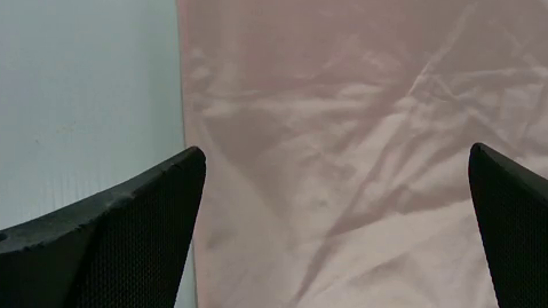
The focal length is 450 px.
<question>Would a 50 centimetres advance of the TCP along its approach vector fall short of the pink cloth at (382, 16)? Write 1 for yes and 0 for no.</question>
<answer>0</answer>
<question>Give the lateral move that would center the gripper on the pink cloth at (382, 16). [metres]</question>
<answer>0.048 metres to the right.</answer>
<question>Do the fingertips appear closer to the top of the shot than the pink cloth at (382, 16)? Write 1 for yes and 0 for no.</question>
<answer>0.</answer>
